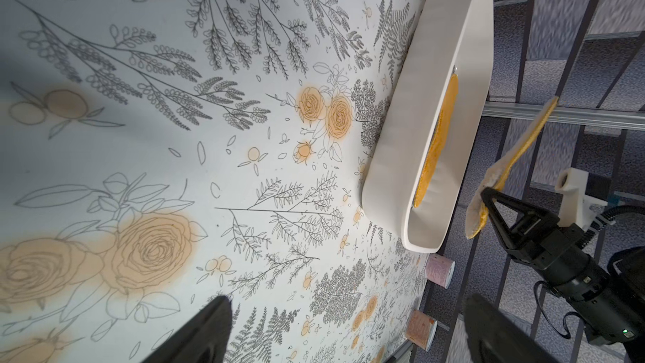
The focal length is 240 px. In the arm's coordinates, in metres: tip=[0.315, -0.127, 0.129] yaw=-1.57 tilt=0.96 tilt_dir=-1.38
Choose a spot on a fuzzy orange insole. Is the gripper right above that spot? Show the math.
Fuzzy orange insole: at (439, 138)
Spot straight below the gripper: (207, 221)
Offset right in the image ≈ 0.365 m
Offset up in the image ≈ -0.002 m
Image right, in the arm's axes = (cos(yaw), sin(yaw)) = (cos(-1.57), sin(-1.57)) = (0.001, -1.000)
Image up, in the arm's axes = (-sin(yaw), cos(yaw)) = (1.000, 0.001)
Move = offset right * image right + offset up * image up = 0.365 * (0.001, -1.000) + (-0.002) * (1.000, 0.001) = (-0.002, -0.365) m
Target = tip + move = (0.315, -0.127) + (-0.002, -0.365) = (0.313, -0.492) m
Length of the move = sqrt((-0.002)^2 + (-0.365)^2) = 0.365 m
Lined up (within 0.02 m)? 0.365 >= 0.02, so no
